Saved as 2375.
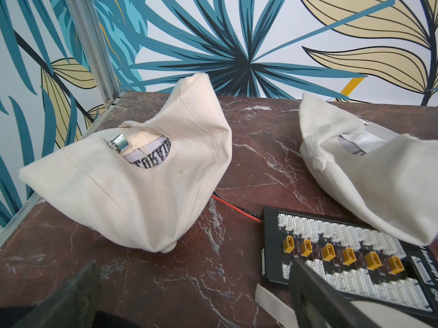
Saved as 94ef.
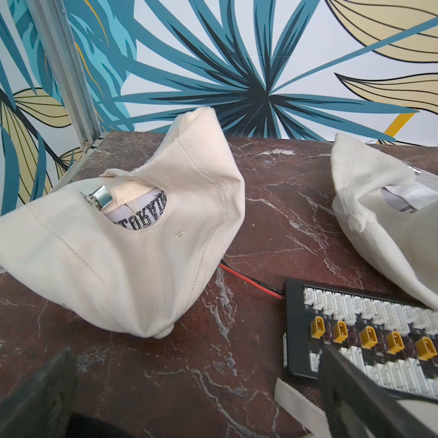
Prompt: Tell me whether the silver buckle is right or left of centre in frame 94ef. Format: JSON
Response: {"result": "left"}

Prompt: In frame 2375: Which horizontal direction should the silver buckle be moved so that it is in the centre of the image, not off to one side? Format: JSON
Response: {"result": "right"}

